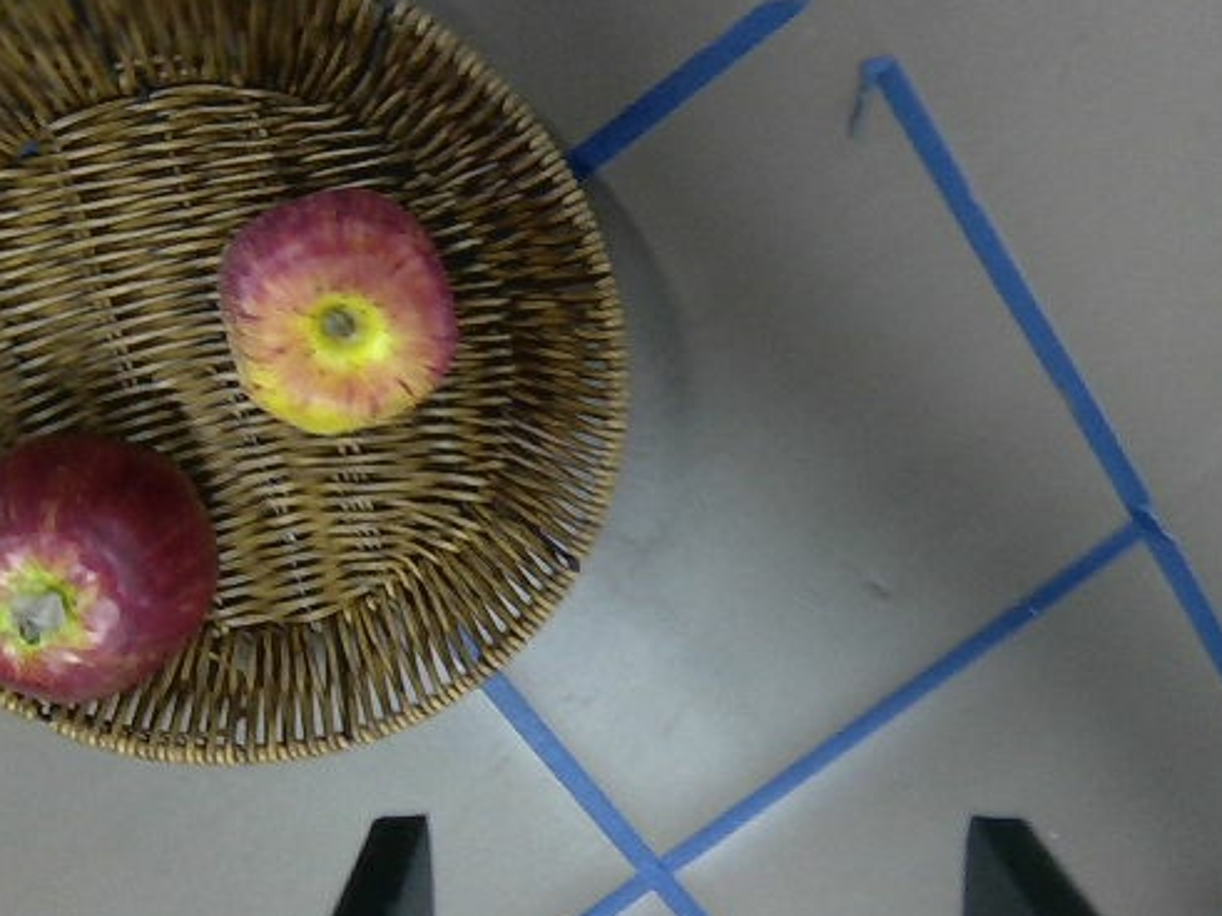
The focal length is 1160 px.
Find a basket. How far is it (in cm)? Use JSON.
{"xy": [23, 187], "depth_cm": 35.9}
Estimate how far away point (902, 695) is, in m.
0.461
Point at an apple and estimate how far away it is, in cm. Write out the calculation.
Position in the image: (80, 561)
Edge pixels: (82, 436), (82, 700)
Size in the image = 700 - 436 = 264 px
Actual size ≈ 7.7 cm
Distance = focal length * actual size / size in the image = 1160 * 7.7 / 264 = 33.8 cm
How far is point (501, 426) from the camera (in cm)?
39.9
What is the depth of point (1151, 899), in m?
0.507
